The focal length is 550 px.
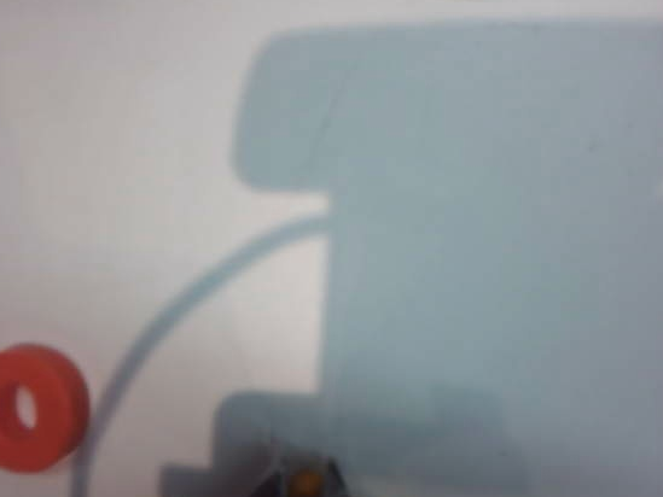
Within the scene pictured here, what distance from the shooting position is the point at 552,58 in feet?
0.299

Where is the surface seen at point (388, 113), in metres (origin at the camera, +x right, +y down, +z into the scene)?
(0.010, -0.024, 0.097)

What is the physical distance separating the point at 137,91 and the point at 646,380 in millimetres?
105

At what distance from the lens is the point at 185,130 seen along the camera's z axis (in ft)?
0.341

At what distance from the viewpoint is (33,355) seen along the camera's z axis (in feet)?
0.361

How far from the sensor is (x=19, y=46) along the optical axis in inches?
4.30

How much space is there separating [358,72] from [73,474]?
0.319ft

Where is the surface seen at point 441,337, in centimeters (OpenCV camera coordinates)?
(2.0, 1.6, 9.7)

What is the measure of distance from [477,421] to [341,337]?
0.029m

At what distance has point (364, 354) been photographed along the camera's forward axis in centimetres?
10.0

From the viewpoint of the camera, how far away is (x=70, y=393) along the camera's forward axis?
0.357 feet

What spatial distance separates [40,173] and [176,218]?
29mm

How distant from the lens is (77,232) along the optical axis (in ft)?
0.359

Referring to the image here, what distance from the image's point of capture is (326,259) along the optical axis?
101mm

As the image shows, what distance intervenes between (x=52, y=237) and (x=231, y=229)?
0.036 m

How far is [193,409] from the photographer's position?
107mm

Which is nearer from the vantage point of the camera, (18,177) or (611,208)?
(611,208)

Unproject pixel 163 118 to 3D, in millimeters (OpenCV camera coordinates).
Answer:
(-31, -24, 105)

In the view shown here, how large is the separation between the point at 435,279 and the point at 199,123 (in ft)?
0.170
